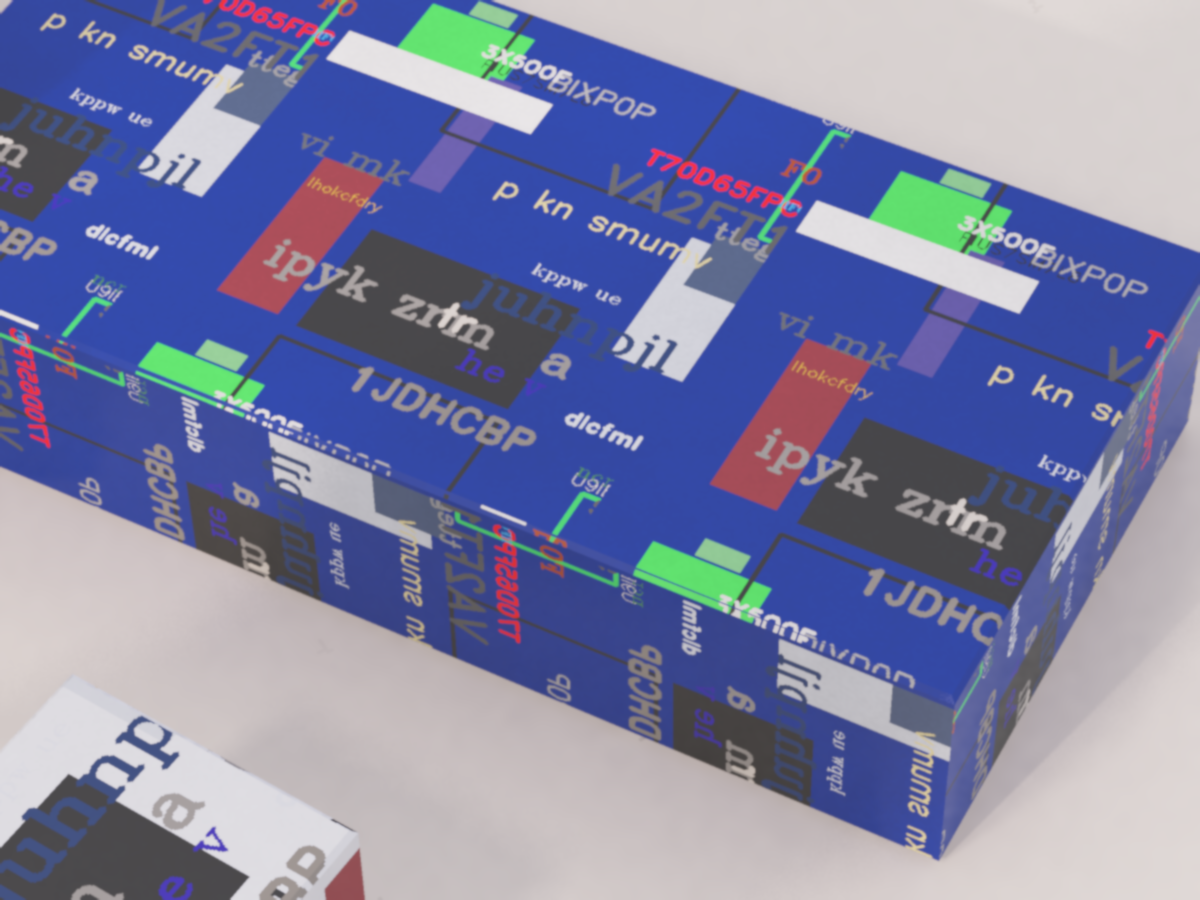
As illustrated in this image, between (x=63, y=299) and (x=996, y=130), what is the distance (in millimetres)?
163

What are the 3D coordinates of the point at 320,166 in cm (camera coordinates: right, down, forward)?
(-4.2, -4.2, 55.8)

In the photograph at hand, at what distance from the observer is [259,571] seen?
55.4cm

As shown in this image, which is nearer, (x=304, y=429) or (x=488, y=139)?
(x=304, y=429)

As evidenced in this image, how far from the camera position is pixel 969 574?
0.506 metres

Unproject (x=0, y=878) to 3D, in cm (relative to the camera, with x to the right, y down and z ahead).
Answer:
(-7.6, 5.4, 47.3)

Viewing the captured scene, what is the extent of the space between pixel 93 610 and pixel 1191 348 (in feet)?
0.546

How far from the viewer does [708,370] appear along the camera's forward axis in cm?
53.1

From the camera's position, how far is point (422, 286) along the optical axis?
1.778 ft

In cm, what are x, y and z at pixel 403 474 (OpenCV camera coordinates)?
(-2.7, 0.3, 51.9)

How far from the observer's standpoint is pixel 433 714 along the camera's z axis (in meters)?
0.539

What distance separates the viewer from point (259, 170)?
0.558m

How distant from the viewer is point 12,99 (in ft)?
1.864

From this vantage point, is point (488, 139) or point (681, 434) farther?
point (488, 139)

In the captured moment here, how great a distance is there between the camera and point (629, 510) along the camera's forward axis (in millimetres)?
514

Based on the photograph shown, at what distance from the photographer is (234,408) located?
52.7 centimetres

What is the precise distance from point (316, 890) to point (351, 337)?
94mm

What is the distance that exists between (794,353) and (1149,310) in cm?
5.2

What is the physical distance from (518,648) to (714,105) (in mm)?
91

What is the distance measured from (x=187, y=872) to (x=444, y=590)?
0.244 feet
